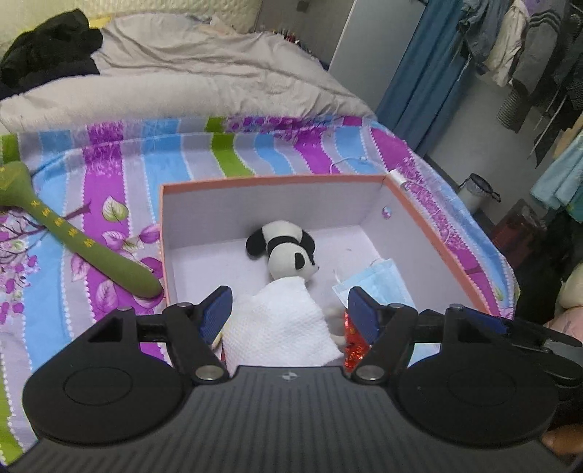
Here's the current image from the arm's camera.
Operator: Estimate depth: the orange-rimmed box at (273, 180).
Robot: 0.338 metres
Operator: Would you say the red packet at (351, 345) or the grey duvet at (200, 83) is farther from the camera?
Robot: the grey duvet
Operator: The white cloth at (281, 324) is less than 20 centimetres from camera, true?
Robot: no
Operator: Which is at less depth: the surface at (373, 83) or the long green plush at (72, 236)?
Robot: the long green plush at (72, 236)
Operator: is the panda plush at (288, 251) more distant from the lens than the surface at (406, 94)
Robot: no
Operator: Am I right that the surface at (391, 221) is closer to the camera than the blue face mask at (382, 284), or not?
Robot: no
